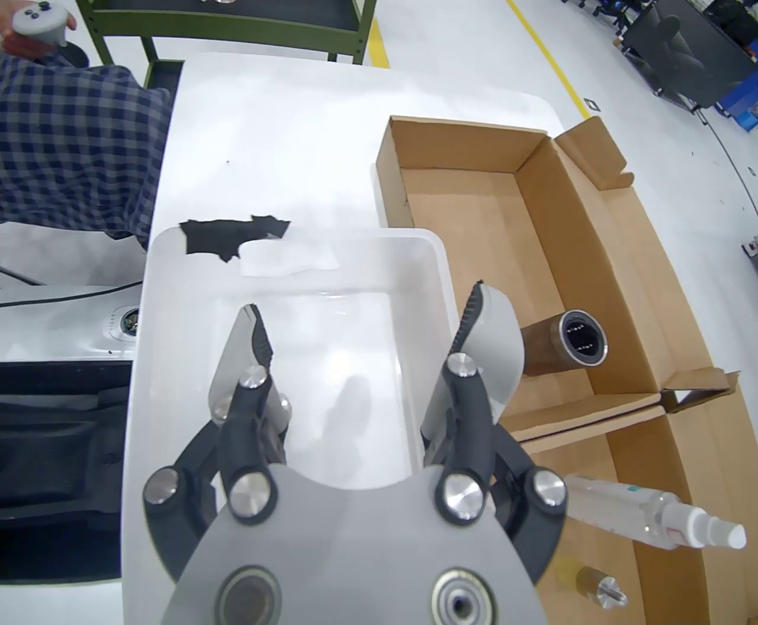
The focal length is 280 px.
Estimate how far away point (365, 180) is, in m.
0.346
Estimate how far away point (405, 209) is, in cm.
26.9
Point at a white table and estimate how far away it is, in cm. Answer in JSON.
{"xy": [267, 130], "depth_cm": 34.4}
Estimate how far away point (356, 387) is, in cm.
26.3
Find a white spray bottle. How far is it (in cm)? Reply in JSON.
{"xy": [639, 515], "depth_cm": 18.5}
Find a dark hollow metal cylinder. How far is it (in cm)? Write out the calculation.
Location: (562, 344)
Edges: (559, 314), (567, 370)
Apparent size = √((567 - 559)² + (370 - 314)²) = 57 px
Actual size ≈ 5.0 cm
Depth = focal length × actual size / apparent size = 280 × 5.0 / 57 = 24.6 cm
